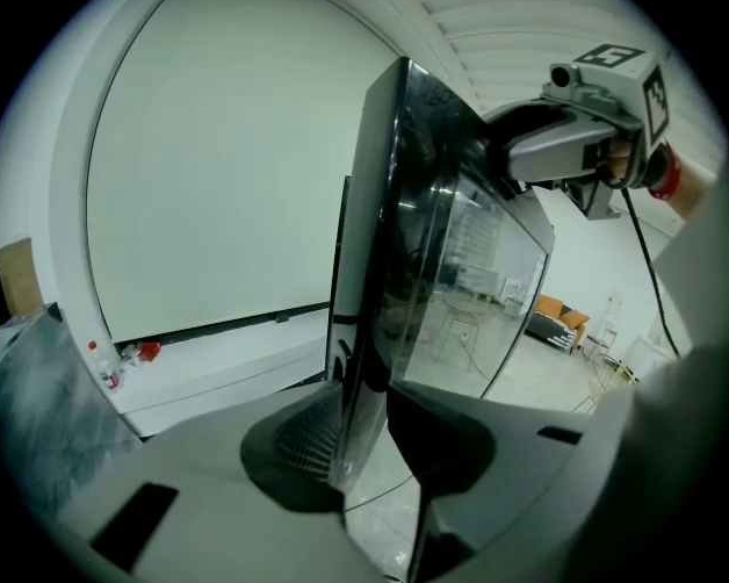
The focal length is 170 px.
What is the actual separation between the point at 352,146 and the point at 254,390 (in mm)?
1457

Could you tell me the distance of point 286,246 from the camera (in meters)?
0.830

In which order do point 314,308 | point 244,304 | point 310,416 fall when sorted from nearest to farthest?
point 310,416 < point 244,304 < point 314,308

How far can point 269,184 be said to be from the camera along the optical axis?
65.9 cm

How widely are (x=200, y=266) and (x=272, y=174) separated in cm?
50.5

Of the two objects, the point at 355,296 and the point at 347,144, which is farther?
the point at 347,144

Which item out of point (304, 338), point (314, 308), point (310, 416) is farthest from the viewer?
point (314, 308)

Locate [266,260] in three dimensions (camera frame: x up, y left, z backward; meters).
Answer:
(0.151, 0.476, -0.782)

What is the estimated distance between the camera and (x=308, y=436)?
61 mm

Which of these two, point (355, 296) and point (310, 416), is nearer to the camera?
point (310, 416)

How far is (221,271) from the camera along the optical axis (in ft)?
2.098

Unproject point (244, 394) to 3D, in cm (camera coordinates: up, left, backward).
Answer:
(-51.5, 60.2, -70.0)

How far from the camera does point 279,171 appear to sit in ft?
2.179

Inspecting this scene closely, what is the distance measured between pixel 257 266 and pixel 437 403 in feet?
2.936

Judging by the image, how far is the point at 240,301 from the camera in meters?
0.749

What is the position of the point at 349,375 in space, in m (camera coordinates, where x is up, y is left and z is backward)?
(-0.048, 0.008, -0.094)

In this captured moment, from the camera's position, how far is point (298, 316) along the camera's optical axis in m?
1.095

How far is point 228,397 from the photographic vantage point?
0.635 metres

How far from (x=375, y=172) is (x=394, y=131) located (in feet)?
0.070

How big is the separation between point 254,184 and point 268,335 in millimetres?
753

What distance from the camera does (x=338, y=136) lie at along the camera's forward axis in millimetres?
781

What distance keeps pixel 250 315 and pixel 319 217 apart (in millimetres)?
638

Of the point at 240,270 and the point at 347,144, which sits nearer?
the point at 240,270
